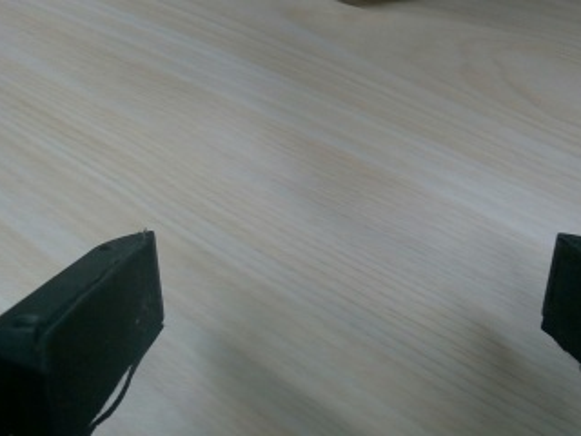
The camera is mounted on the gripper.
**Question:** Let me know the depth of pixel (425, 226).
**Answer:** Looks like 12.2 cm.

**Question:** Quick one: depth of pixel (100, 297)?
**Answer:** About 6.5 cm from the camera.

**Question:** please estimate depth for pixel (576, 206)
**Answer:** It's about 11.8 cm away.

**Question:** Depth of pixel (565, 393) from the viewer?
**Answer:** I'd estimate 9.7 cm.

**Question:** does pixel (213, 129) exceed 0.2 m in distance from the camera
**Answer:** no

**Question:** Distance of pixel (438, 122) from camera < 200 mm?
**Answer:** yes

